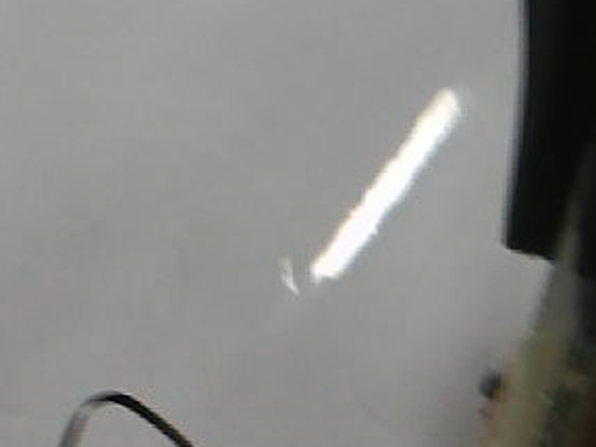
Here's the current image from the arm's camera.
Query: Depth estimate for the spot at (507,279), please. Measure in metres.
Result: 0.353 m.
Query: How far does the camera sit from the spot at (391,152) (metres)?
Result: 0.362 m.
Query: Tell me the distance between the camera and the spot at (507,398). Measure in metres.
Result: 0.195 m.
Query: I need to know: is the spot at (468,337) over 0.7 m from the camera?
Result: Nope.
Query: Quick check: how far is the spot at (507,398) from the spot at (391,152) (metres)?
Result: 0.178 m.
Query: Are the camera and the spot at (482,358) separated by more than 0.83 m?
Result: Nope.
